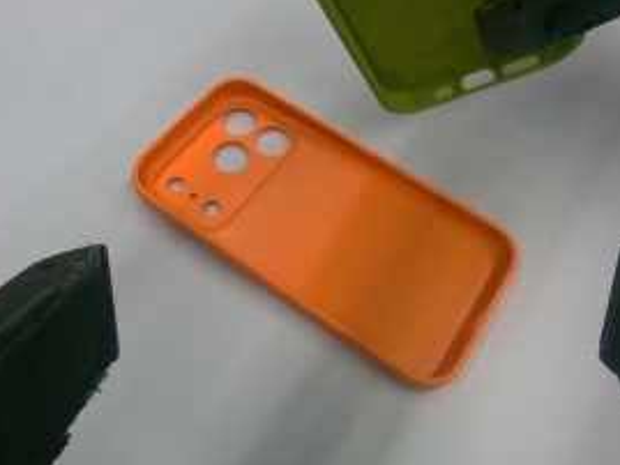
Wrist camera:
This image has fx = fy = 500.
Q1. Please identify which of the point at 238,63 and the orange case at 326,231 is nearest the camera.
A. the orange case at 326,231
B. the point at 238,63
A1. A.

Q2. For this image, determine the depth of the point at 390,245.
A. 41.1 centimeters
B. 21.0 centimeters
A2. B.

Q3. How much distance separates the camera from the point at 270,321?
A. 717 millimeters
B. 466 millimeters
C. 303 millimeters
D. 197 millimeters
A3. D.

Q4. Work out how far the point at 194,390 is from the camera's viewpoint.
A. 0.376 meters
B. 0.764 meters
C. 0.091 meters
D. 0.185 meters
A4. D.

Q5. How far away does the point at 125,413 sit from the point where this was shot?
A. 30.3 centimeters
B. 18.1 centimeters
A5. B.

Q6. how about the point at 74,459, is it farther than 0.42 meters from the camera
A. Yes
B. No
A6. B.

